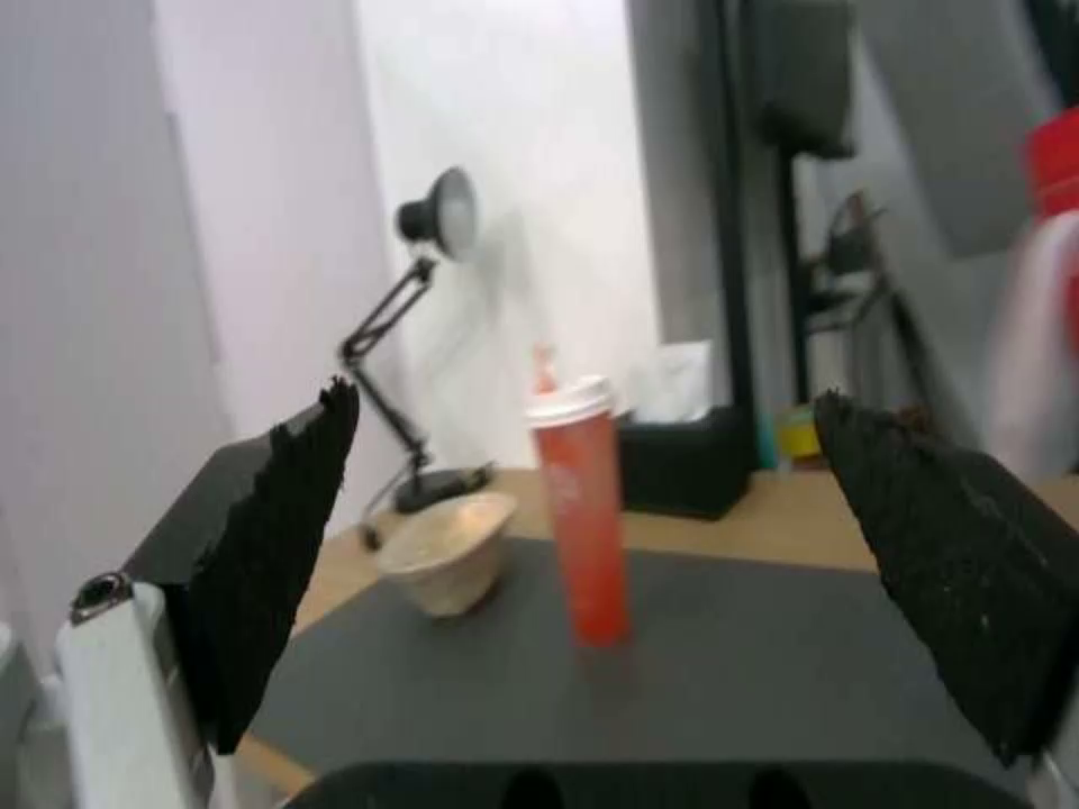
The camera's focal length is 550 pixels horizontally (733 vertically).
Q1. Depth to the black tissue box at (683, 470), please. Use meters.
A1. It's about 0.751 meters away.

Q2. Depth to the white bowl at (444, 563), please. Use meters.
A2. It's about 0.575 meters away.

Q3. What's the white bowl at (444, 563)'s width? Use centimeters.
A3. I'd put it at 17.7 centimeters.

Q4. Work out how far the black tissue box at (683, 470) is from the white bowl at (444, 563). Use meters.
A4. I'd say 0.350 meters.

